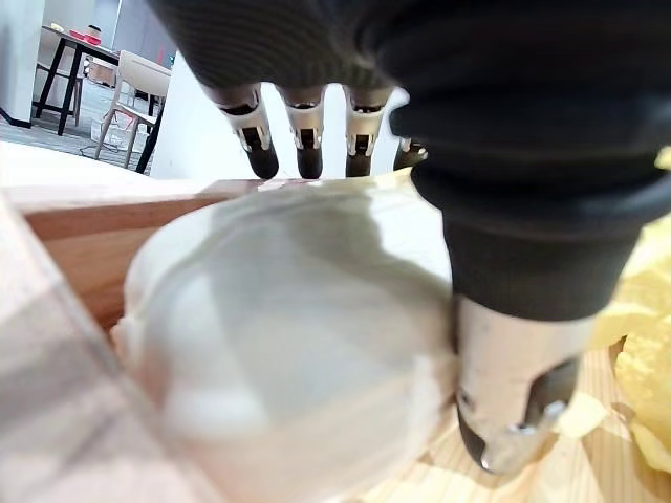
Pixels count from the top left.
how far is it the surface at (502,406) to the surface at (439,392)
Tell me briefly.
Answer: That's roughly 14 millimetres.
the depth at the surface at (439,392)? Tell me briefly.
Answer: Maybe 81 millimetres.
Give me the difference in range between the surface at (117,259) and the surface at (263,395), the first being farther. Tell me briefly.
Answer: It's 40 millimetres farther away.
